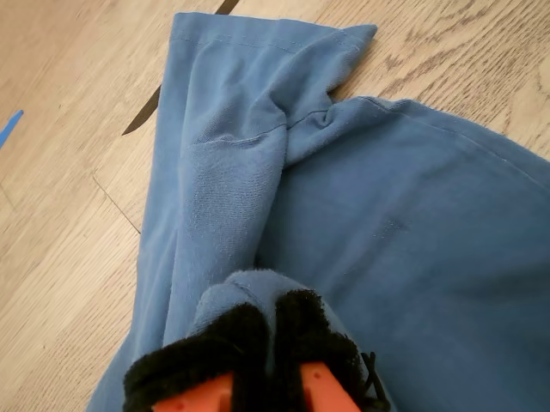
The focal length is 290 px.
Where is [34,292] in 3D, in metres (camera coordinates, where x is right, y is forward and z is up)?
(-0.196, 0.265, -0.079)

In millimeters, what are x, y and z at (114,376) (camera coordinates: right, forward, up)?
(-97, 208, -122)

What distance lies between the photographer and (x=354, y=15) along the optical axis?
0.200m

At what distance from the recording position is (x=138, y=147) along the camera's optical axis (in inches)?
9.90

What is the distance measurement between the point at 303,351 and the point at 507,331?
124mm

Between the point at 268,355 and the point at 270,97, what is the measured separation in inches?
6.09

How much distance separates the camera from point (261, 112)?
0.189 meters

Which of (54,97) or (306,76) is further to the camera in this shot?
(54,97)

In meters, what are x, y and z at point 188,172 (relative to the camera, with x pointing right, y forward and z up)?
(-0.036, 0.171, 0.020)

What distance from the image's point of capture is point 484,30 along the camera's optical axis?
168 mm

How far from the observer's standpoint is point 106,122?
27.2cm

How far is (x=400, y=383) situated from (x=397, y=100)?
0.509ft

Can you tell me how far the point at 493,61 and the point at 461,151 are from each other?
5.8 cm

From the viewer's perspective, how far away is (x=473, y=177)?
0.508 feet

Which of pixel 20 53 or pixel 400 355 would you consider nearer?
pixel 400 355

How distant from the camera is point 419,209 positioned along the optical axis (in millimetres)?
162

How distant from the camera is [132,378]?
0.075 m

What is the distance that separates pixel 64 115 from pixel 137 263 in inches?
7.29

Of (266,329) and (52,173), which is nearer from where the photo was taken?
(266,329)

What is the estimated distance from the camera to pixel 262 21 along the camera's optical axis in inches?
8.78

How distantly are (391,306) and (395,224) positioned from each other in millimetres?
45

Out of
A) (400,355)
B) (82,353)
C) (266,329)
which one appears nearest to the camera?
(266,329)

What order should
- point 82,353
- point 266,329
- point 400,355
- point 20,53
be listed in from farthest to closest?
1. point 20,53
2. point 82,353
3. point 400,355
4. point 266,329
